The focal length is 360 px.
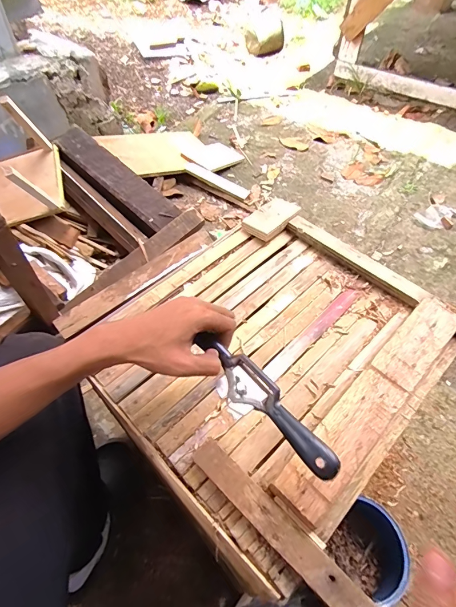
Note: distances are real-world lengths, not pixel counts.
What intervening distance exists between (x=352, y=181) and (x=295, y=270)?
1.006 meters

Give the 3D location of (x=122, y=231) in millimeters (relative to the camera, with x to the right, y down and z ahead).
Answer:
(-321, -219, 1071)

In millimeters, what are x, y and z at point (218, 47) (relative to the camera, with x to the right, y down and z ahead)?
(-55, -1466, 2015)

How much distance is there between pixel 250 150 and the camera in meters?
1.505

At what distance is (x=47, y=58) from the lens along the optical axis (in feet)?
3.719

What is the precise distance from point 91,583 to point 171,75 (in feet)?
6.677

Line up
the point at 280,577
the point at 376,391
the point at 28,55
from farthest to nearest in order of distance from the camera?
the point at 28,55
the point at 376,391
the point at 280,577

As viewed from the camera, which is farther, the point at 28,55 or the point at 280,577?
the point at 28,55

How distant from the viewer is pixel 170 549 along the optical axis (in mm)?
683

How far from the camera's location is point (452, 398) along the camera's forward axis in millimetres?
896

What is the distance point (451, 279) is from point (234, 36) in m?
2.004

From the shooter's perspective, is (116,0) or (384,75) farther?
(116,0)

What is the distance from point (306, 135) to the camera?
1.591 metres

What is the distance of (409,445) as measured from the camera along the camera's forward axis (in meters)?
0.821

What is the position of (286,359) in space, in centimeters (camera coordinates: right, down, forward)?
(7.8, 7.4, 49.2)

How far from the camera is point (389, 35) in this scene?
7.064 ft

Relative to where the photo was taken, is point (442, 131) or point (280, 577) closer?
point (280, 577)

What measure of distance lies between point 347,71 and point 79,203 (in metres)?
1.513

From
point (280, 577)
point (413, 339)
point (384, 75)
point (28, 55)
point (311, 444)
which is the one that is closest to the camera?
point (311, 444)

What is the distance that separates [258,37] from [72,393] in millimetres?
2203

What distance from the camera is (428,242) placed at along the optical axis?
1209mm

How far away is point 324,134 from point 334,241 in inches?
48.95

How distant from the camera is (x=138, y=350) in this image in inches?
13.20
